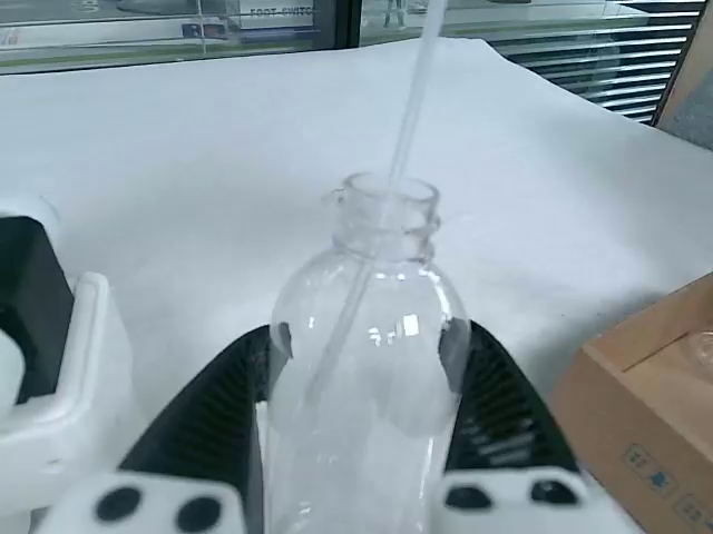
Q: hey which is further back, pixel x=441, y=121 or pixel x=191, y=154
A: It's pixel x=441, y=121.
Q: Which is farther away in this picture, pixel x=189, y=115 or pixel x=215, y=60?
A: Pixel x=215, y=60 is more distant.
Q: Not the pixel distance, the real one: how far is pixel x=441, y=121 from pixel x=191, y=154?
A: Roughly 24 cm in a straight line.
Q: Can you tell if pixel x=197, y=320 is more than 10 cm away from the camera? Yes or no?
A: yes
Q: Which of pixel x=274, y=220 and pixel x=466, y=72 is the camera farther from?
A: Probably pixel x=466, y=72.
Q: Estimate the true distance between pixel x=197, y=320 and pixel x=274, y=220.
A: I get 10 cm.
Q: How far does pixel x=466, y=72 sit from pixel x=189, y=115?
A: About 34 cm, straight-line.
